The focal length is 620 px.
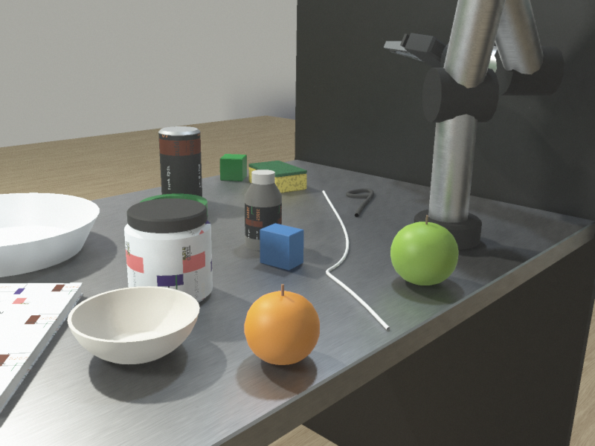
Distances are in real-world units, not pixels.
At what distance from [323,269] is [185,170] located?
34.1cm

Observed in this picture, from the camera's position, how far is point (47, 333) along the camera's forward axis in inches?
22.38

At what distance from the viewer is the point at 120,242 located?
836 millimetres

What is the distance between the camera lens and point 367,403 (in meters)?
1.399

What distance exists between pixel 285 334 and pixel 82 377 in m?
0.172

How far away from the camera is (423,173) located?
1.171m

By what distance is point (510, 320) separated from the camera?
43.70 inches

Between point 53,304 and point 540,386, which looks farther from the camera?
point 540,386

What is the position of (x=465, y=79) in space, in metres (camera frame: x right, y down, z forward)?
(0.207, -0.176, 0.764)

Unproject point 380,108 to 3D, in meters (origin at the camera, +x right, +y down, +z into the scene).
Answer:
(0.161, -0.224, 1.208)

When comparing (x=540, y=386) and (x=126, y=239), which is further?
(x=540, y=386)

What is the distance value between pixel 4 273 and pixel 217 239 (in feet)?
0.881

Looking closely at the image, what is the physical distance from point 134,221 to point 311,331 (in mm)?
222

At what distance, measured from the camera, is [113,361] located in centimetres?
51.9

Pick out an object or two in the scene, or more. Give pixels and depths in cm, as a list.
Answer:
- block [282,246]: 74.4 cm
- can [181,160]: 97.8 cm
- bottle [261,207]: 79.6 cm

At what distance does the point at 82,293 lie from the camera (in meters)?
0.673

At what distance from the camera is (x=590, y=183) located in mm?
967

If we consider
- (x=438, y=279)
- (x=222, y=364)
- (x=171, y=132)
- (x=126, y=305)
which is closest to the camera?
(x=222, y=364)
